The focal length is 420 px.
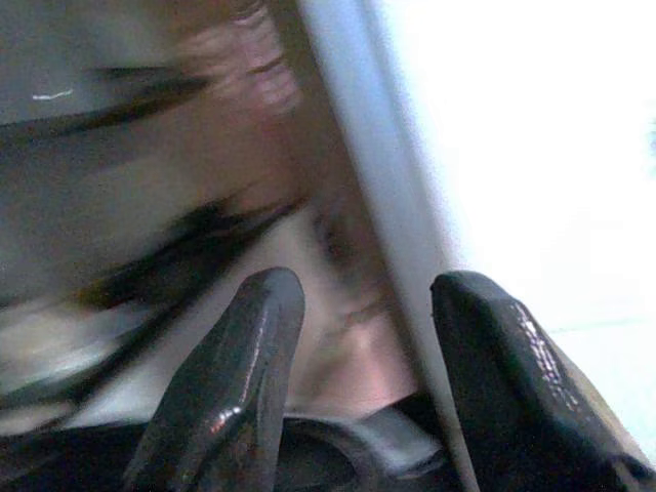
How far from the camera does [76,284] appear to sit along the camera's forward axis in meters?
0.907

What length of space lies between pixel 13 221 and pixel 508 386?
112.7 centimetres

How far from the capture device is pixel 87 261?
0.890 metres

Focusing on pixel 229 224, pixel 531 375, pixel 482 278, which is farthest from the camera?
pixel 229 224

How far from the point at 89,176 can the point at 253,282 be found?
90.9cm

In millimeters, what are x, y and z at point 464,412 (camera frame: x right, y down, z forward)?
(26, 33, 82)

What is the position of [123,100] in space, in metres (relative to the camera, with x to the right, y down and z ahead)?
(-0.406, -0.282, 0.811)

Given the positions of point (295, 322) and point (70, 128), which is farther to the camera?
point (70, 128)

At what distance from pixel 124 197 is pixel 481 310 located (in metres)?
0.887

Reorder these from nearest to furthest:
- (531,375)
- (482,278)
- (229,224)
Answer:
(531,375), (482,278), (229,224)

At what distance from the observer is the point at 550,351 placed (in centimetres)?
6.6

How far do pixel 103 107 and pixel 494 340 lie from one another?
936 mm

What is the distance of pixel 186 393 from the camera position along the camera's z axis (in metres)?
0.062

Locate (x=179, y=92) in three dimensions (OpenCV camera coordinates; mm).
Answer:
(-283, -285, 777)

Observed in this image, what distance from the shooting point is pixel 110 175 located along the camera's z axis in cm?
83.6

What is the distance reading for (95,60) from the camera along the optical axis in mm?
811

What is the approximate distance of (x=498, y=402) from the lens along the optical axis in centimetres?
6.7

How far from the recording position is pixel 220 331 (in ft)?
0.235

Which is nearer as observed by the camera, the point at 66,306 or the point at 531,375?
the point at 531,375

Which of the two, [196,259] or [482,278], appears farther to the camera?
[196,259]

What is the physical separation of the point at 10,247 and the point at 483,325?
3.739ft

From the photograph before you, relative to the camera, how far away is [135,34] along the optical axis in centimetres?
78.5

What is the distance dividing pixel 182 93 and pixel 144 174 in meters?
0.176
